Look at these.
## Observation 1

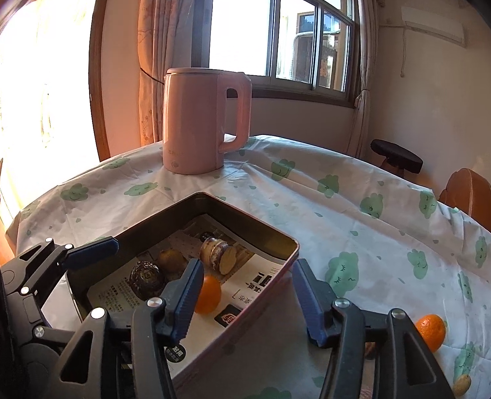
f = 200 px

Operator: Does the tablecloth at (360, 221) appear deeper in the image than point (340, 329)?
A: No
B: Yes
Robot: B
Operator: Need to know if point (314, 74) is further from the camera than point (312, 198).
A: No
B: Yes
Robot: B
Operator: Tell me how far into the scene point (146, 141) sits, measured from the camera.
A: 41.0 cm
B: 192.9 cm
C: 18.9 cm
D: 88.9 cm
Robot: D
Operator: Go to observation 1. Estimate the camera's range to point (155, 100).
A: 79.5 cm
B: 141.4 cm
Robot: A
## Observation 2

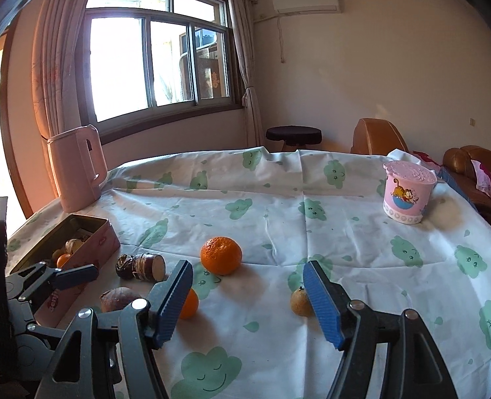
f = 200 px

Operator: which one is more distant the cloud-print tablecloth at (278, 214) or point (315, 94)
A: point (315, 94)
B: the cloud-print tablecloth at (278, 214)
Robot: A
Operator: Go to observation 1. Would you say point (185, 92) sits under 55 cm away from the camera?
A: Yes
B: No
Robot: A
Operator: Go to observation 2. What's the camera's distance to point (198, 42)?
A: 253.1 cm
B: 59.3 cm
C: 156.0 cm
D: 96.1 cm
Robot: C
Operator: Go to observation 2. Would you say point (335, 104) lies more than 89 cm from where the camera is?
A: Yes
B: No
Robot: A
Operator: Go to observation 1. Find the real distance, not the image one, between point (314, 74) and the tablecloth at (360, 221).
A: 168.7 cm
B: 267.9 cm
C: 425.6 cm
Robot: A
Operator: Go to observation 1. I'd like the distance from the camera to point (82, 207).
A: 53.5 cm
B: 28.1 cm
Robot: B
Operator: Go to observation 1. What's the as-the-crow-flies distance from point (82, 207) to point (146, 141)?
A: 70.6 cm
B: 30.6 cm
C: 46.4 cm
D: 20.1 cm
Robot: A
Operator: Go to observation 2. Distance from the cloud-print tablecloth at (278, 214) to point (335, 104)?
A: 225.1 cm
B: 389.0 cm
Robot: A
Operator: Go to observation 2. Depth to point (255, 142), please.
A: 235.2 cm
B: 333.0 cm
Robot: A
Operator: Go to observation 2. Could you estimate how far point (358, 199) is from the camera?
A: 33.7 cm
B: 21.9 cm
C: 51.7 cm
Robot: A
